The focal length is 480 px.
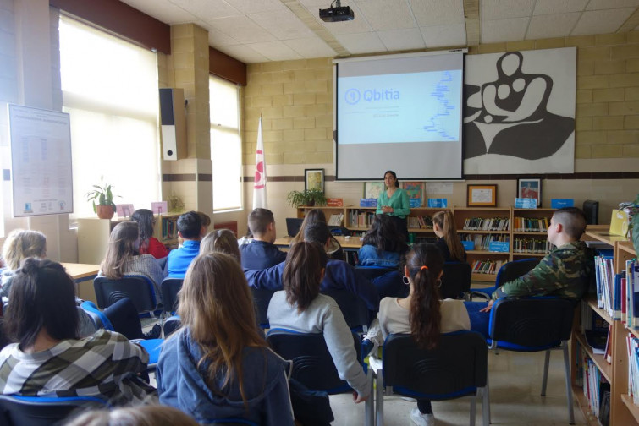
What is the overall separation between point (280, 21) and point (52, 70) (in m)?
2.67

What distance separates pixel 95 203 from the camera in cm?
489

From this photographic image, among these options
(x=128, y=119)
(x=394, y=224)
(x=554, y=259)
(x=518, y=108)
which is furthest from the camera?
(x=518, y=108)

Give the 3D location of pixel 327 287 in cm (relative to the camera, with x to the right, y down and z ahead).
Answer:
(5, 44, 279)

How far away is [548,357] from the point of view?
122 inches

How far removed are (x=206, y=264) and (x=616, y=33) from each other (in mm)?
6925

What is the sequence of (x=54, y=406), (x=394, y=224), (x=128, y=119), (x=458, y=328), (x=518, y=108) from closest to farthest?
(x=54, y=406) < (x=458, y=328) < (x=394, y=224) < (x=128, y=119) < (x=518, y=108)

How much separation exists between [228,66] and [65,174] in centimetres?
361

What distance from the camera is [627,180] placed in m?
6.39

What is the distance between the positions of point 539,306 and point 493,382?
0.99 metres

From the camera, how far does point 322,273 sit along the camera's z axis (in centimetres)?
222

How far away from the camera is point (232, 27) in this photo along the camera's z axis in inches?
242

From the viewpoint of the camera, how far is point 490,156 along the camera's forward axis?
6.83 meters

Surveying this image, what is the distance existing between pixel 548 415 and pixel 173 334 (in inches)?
95.0

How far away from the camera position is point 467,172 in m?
6.93

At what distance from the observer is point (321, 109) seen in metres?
7.62

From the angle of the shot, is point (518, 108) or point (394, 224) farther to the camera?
point (518, 108)

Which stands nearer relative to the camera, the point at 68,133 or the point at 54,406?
the point at 54,406

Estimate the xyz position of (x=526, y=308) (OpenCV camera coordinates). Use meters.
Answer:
(1.14, 0.52, 2.64)

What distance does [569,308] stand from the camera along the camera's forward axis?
262 centimetres

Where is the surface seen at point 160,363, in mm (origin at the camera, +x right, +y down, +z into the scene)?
(-501, 475, 1508)

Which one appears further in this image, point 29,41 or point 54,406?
point 29,41

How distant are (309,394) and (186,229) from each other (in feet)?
6.95
